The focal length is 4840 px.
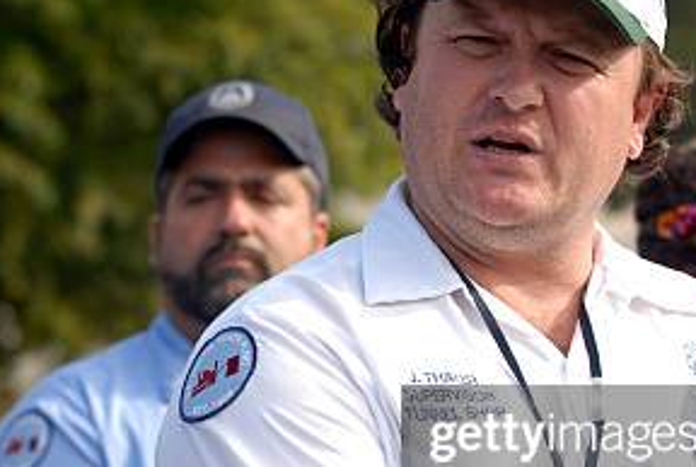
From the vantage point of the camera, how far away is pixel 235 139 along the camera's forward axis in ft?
38.4

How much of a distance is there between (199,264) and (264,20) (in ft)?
60.7

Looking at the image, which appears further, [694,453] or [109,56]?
[109,56]

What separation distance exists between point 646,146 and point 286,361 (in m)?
1.43

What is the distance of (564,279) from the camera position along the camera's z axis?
695cm

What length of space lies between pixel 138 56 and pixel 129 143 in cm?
112

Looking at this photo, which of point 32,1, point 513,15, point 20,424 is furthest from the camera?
point 32,1

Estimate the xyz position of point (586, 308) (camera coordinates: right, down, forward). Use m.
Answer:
(0.34, 0.11, 6.94)

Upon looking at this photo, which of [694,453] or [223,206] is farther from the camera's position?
[223,206]

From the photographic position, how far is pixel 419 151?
6.88 meters

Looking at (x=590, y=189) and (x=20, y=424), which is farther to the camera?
(x=20, y=424)

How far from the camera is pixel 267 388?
6.37 meters

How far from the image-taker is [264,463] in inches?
247

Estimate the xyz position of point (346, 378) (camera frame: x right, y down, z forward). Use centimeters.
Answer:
(0, 19, 644)

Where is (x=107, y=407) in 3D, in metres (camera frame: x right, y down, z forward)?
(-0.54, 0.39, 10.77)

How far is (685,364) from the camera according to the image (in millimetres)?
6933

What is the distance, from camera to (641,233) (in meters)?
11.2

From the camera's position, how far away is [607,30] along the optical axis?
677cm

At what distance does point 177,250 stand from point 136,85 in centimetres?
1798

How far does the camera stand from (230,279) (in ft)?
37.1

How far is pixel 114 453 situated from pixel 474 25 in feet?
13.1

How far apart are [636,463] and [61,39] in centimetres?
2253

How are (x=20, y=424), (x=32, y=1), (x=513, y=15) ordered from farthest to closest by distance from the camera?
1. (x=32, y=1)
2. (x=20, y=424)
3. (x=513, y=15)
